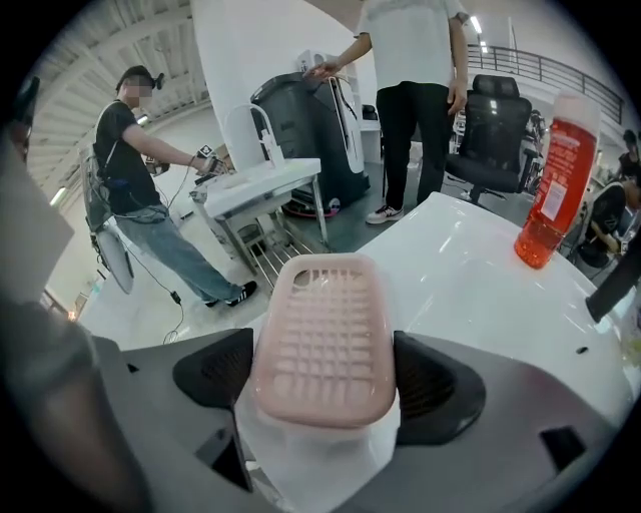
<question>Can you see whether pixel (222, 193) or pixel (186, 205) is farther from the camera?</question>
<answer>Pixel (186, 205).</answer>
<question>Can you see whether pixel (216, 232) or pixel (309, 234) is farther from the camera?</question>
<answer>Pixel (216, 232).</answer>
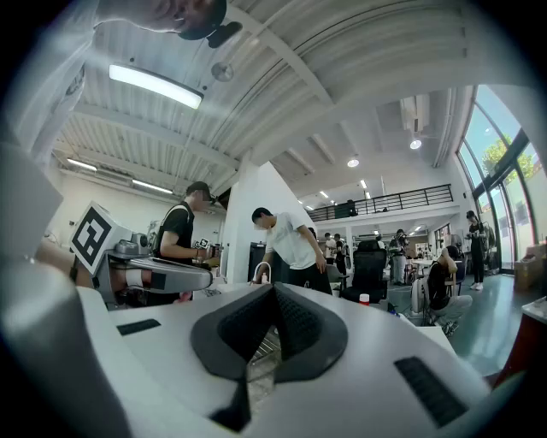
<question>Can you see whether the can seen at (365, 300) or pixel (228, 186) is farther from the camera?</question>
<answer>Pixel (228, 186).</answer>
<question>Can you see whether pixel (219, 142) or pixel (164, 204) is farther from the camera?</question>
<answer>Pixel (164, 204).</answer>
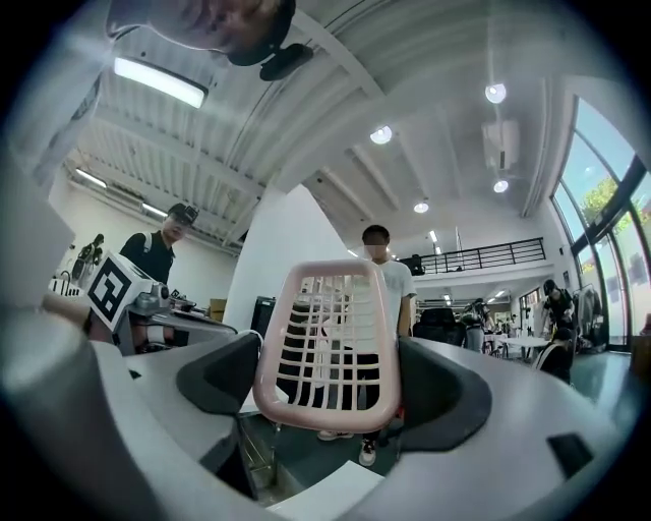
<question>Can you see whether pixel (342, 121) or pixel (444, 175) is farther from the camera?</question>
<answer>Pixel (444, 175).</answer>
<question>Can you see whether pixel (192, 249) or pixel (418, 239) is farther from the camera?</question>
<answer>Pixel (418, 239).</answer>
